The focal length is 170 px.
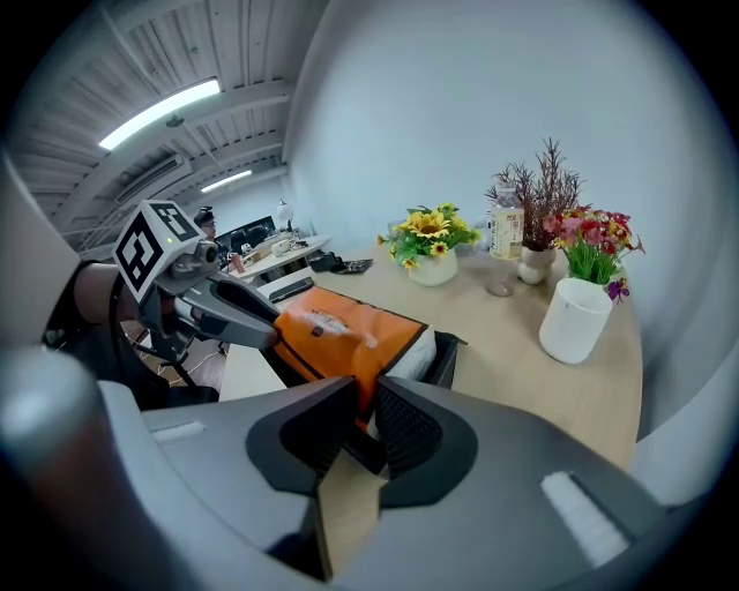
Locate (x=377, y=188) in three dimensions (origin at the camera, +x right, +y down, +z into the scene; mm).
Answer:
(67, -821, 1240)

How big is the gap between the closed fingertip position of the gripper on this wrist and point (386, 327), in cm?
4.0

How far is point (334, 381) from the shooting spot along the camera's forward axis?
0.324 feet

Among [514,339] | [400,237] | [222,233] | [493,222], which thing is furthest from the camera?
[222,233]

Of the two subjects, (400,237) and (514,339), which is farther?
(400,237)

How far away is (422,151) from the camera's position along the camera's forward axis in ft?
2.464

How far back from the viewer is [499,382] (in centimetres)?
17.5

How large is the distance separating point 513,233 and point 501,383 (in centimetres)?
24.2

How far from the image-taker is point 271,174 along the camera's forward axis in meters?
3.873

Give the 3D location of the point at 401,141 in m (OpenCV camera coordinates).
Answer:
(0.193, -0.896, 0.821)

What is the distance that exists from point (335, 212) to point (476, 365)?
7.578 ft

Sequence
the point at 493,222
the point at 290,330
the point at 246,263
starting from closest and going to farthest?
the point at 290,330
the point at 493,222
the point at 246,263

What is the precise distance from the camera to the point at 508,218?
23.3 cm

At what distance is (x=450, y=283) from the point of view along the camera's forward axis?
39.8 cm

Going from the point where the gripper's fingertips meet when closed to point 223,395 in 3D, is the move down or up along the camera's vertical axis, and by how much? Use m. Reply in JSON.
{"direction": "down", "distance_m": 0.139}

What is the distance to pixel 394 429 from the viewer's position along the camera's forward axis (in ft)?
0.272

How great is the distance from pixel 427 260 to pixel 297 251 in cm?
113.1

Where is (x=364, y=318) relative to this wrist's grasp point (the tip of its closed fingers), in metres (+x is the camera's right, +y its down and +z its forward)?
(0.004, -0.034, 0.029)

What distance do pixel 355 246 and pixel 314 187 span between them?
1.303 meters

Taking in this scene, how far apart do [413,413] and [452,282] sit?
389mm

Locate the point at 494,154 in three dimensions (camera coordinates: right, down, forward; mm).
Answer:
(485, -536, 470)

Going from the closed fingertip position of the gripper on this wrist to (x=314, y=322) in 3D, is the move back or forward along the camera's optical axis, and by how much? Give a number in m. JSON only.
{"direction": "forward", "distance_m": 0.042}

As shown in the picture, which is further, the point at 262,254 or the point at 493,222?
the point at 262,254

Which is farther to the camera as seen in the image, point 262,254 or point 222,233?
point 222,233

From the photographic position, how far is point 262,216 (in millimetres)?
4321

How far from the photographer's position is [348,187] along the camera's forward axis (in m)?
1.599

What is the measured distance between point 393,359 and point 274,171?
223.55 inches
